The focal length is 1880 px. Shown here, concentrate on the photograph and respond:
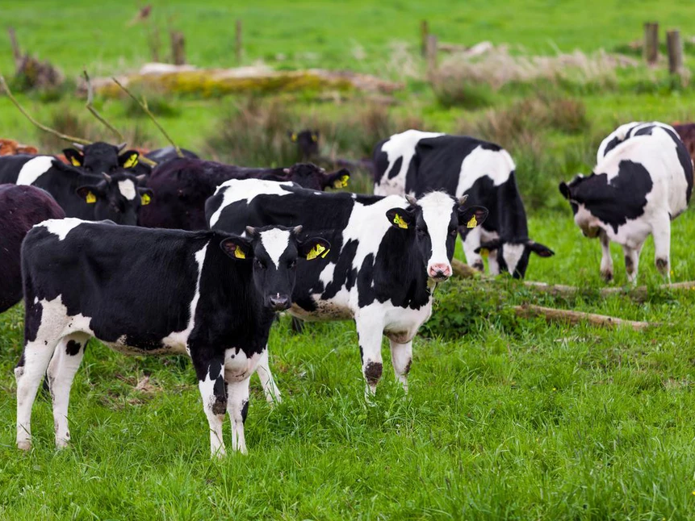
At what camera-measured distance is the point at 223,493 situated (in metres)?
10.9

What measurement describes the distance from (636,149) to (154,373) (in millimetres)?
7332

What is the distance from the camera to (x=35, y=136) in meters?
34.2

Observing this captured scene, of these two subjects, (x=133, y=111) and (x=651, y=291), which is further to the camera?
(x=133, y=111)

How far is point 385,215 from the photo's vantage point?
47.2ft

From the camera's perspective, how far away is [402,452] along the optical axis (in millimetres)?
11877

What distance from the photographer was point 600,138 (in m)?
31.5

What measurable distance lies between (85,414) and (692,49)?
40.9 metres

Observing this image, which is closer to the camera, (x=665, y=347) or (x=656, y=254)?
(x=665, y=347)

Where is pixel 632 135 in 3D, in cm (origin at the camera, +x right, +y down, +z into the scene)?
(341, -150, 2249)

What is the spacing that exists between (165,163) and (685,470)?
36.7 feet

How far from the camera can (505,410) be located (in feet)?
43.4

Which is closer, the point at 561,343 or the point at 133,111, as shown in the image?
the point at 561,343

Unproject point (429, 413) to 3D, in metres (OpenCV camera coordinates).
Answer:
(0.58, 1.07, 13.20)

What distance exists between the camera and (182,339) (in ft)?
40.7

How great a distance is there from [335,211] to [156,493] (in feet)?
15.1

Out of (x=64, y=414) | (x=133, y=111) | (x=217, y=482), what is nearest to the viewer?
(x=217, y=482)

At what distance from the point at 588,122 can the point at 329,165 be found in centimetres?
631

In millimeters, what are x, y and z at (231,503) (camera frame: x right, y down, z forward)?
(-657, 1376, 10621)

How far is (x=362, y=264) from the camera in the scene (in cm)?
1420

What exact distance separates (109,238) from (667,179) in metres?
9.06

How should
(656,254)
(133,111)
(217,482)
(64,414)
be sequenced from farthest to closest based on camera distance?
(133,111), (656,254), (64,414), (217,482)

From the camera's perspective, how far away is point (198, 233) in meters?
13.0
